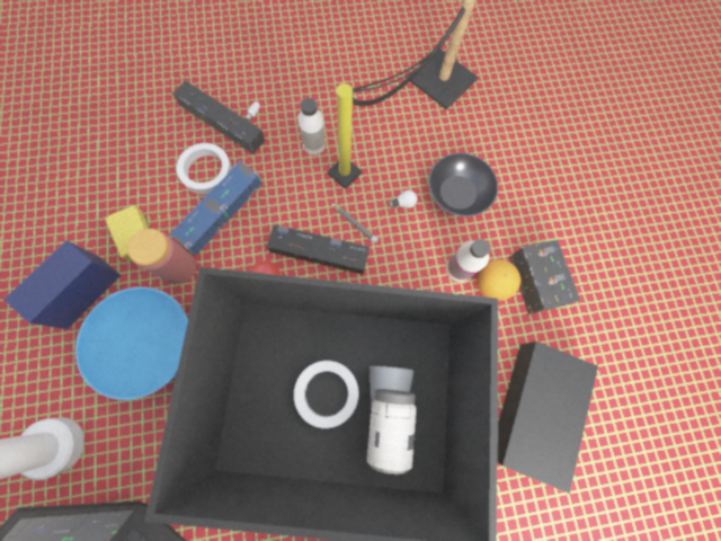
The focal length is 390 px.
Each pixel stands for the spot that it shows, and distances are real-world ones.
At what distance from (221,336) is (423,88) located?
0.658 m

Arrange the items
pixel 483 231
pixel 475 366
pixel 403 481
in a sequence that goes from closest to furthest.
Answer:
pixel 475 366 → pixel 403 481 → pixel 483 231

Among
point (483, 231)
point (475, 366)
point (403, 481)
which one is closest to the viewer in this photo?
point (475, 366)

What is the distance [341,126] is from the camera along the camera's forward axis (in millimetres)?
639

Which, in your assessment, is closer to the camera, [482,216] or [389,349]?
[389,349]

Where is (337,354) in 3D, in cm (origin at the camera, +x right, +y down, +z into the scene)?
(-4.2, 15.2, 71.1)

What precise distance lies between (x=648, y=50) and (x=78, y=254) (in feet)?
4.178

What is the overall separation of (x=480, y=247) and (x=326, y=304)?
270mm

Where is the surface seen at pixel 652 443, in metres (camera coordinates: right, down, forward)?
(0.515, 0.305, 0.693)

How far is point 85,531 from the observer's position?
557 millimetres

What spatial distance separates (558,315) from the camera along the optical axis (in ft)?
2.454

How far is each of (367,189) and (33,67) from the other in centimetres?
77.3

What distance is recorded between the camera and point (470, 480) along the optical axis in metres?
0.534

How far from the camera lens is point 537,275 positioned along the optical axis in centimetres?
69.9

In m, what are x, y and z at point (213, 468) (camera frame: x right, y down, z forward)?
(-0.240, 0.323, 0.643)

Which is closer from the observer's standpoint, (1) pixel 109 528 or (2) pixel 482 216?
(1) pixel 109 528

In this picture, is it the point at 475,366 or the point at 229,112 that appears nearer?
the point at 475,366

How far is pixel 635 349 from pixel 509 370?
246mm

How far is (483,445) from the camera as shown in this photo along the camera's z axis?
49.8cm

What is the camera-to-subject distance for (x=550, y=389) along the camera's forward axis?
0.647 meters

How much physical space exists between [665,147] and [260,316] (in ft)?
3.037

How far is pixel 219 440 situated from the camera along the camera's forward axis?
65.7cm

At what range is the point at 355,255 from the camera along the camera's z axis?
72.6 cm
